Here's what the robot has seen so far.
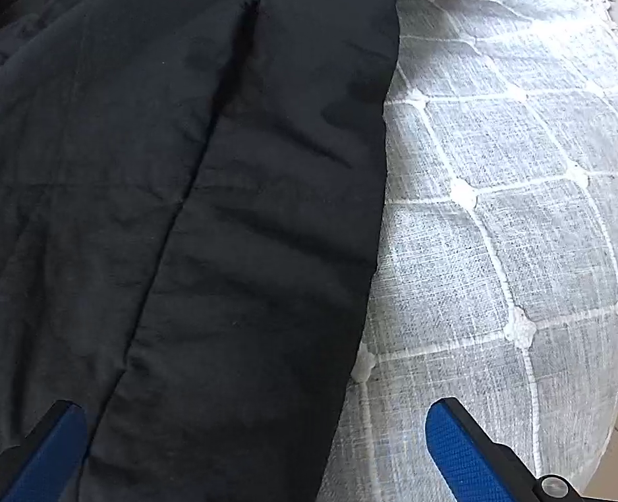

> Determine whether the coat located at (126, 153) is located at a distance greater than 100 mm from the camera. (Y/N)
Y.
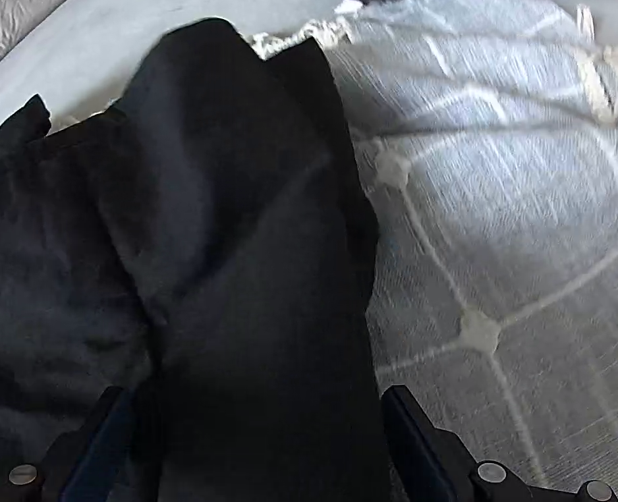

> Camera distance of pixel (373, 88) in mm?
169 mm.
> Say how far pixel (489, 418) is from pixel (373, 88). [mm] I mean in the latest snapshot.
138 mm.
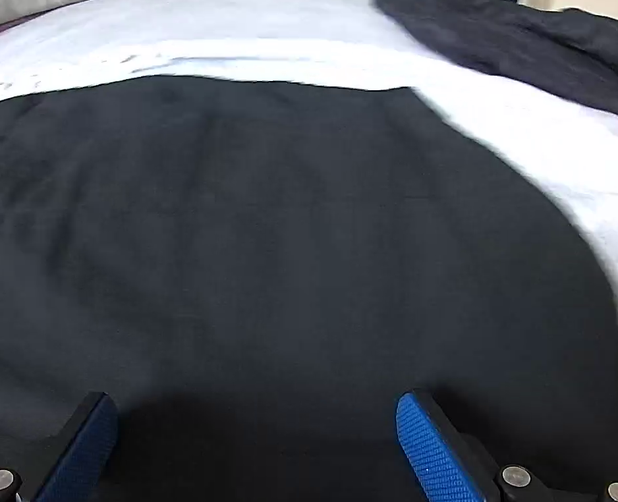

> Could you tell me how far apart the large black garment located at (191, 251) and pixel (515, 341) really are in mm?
125 mm.
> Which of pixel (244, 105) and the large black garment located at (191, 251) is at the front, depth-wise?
The large black garment located at (191, 251).
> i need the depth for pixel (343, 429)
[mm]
110 mm.
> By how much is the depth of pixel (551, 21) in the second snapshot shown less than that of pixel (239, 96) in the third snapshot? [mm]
76 mm.
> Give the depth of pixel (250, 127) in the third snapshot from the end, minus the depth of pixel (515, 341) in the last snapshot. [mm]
63 mm.
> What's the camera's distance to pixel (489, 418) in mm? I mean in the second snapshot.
106 mm.
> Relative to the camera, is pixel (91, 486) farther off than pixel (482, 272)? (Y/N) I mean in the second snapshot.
N.
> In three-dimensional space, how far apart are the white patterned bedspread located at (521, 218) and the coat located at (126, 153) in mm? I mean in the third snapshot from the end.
210 mm.
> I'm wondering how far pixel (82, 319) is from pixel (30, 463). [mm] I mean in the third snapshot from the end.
99 mm.
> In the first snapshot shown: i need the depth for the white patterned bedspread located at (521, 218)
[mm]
189 mm.
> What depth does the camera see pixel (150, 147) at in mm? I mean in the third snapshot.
198 mm.
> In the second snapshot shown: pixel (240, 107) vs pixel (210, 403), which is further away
Pixel (240, 107).
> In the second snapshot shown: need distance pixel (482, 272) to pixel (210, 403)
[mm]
95 mm.
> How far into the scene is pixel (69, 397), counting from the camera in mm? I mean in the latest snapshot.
106 mm.
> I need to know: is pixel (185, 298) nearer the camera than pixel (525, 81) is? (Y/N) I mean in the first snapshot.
Y.
